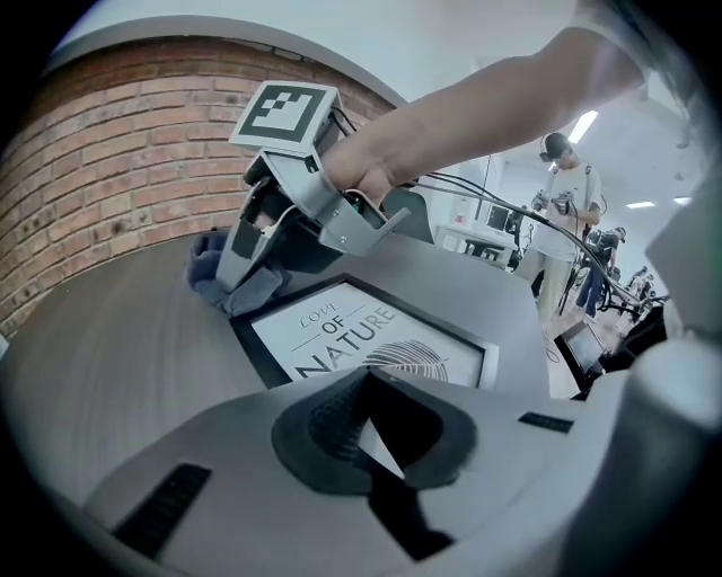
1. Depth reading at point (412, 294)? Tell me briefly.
Close to 23.0 cm.
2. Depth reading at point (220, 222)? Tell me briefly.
Close to 45.7 cm.
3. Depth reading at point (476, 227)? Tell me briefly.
Close to 128.9 cm.
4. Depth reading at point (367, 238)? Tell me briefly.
Close to 13.6 cm.
